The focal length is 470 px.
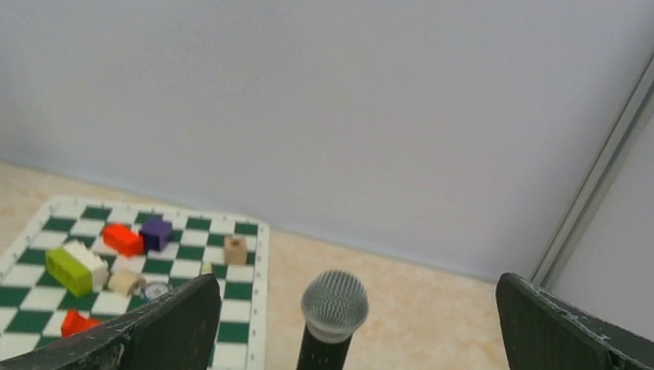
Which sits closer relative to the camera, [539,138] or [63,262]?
[63,262]

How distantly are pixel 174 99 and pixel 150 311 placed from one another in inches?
26.79

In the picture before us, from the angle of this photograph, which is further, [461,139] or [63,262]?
[461,139]

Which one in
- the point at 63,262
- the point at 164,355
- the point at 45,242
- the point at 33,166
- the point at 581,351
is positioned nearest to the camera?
the point at 581,351

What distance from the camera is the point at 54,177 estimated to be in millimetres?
789

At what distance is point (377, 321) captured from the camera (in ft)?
2.068

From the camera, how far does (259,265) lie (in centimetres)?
68.7

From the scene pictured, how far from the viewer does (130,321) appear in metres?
0.100

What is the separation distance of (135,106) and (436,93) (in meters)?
0.462

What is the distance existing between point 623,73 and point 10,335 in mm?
816

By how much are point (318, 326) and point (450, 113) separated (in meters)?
0.441

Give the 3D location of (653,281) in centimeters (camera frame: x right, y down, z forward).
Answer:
(37.5, 11.0, 49.1)

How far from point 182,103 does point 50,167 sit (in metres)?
0.278

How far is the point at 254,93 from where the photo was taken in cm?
71.4

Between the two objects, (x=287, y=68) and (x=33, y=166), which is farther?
(x=33, y=166)

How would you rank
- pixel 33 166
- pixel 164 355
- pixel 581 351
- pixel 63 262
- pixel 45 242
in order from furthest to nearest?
1. pixel 33 166
2. pixel 45 242
3. pixel 63 262
4. pixel 164 355
5. pixel 581 351

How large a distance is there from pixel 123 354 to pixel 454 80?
631 mm

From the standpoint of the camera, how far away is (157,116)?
0.757 meters

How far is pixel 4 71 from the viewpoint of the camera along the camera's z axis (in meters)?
0.767

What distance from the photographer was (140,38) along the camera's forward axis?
2.314 ft

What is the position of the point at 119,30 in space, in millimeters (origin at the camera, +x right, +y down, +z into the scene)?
(-294, -219, 706)

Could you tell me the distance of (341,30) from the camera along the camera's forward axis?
65.1 centimetres

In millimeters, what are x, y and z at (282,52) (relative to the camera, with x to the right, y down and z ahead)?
(-61, -187, 678)
